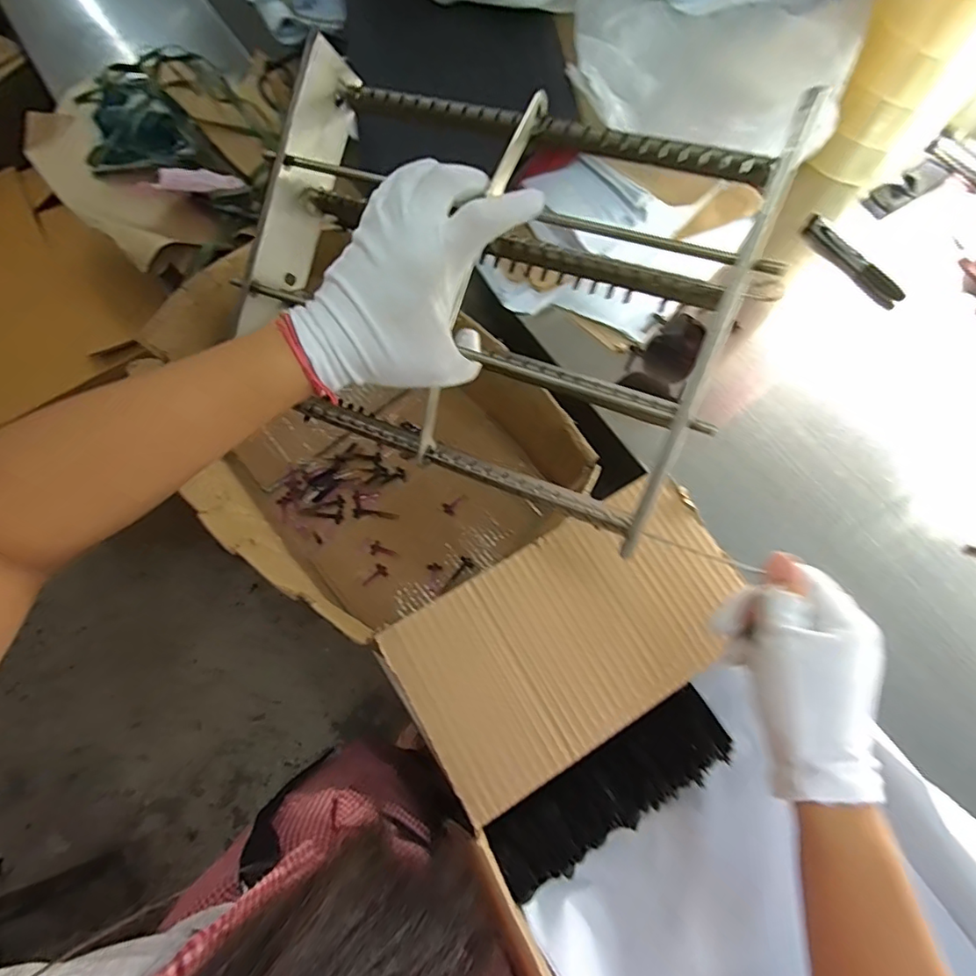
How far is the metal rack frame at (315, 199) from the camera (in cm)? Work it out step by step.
Edge pixels: (281, 140), (783, 266)
Real span ≈ 33.1 cm
Span in pixels = √((783 − 281)² + (266 − 140)²) = 518 px
Focal length ≈ 530 px
Depth = focal length × real span / span in pixels = 530 × 33.1 / 518 = 33.9 cm
